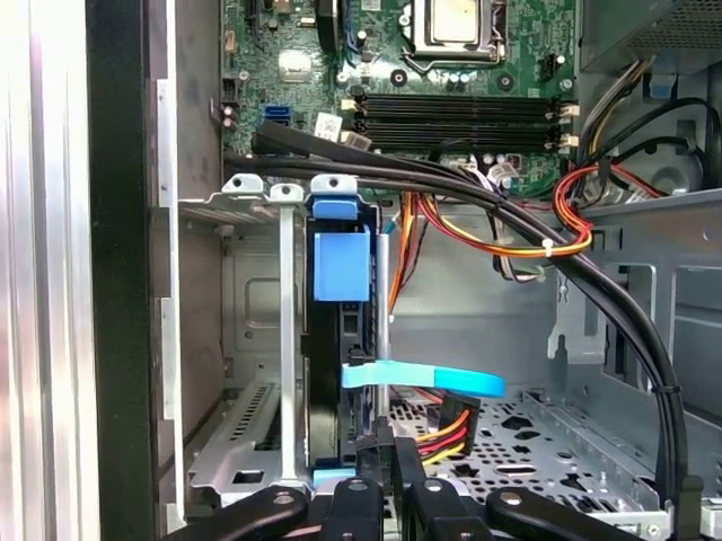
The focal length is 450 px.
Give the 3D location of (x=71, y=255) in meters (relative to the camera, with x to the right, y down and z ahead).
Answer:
(-0.209, -0.015, 0.319)

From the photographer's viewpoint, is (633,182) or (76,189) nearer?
(633,182)

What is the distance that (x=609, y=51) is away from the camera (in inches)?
11.49

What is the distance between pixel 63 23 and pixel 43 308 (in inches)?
7.99

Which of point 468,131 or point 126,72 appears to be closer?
point 126,72

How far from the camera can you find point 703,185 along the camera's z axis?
32.7 centimetres

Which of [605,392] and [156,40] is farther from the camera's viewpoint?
[605,392]

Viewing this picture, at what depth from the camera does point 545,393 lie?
34.0 cm

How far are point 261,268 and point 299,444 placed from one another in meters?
0.167

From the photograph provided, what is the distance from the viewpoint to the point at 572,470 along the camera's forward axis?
0.227m

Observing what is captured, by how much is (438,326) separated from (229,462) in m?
0.187

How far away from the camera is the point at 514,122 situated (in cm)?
31.0

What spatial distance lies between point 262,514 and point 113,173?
118mm

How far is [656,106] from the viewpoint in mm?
325

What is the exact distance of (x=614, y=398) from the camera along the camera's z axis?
0.272 metres

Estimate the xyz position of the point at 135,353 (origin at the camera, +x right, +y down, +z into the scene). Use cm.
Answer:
(-7.8, 2.7, 15.2)

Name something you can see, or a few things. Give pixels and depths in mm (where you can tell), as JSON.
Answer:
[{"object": "disk", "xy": [337, 337], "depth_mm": 176}, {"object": "light-blue data cable", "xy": [429, 378]}]

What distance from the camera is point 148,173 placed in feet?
0.498
